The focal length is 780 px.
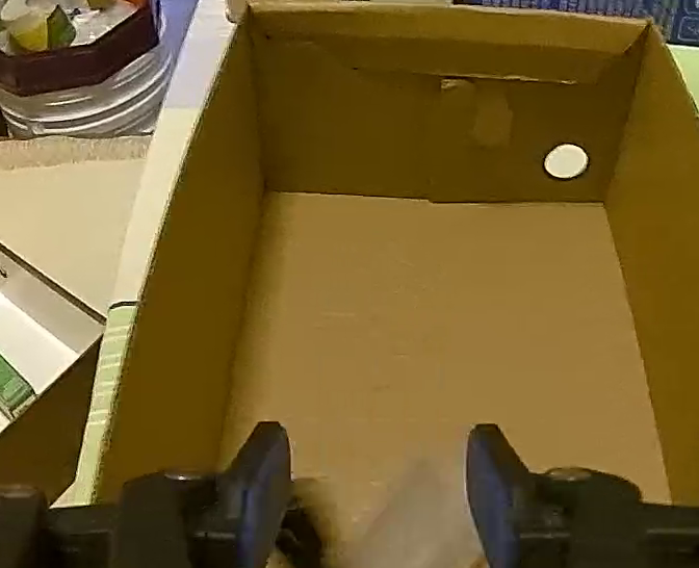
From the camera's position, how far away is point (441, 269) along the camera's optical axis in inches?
16.48

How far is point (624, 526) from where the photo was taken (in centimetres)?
8.7

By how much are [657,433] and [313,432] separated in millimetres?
163

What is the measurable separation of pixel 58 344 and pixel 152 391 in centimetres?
48.3

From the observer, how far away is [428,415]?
0.36m

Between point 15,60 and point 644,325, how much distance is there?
37.66 inches

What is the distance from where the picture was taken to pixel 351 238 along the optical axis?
17.13 inches

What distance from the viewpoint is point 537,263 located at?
42.0cm

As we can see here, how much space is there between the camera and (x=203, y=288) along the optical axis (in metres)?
0.32

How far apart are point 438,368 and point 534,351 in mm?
50

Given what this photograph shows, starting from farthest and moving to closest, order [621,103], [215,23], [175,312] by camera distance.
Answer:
[215,23] > [621,103] > [175,312]

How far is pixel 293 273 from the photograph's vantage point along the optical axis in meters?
0.42

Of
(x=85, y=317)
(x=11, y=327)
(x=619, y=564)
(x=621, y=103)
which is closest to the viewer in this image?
(x=619, y=564)

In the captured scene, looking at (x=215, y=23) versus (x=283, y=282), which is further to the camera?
(x=215, y=23)

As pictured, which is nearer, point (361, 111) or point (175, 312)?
point (175, 312)

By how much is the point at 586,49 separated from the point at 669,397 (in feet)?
0.58

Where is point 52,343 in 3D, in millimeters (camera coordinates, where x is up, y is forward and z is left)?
(-57, 688, 277)

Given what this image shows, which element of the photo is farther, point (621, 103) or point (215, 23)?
point (215, 23)

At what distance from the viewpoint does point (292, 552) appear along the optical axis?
31.3 centimetres

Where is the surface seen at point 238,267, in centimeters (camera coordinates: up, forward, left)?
(0.8, 38.4, 5.5)

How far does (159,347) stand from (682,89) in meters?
0.25

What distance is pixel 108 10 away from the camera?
1044mm

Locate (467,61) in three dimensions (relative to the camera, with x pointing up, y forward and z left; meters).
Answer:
(0.113, 0.381, -0.060)
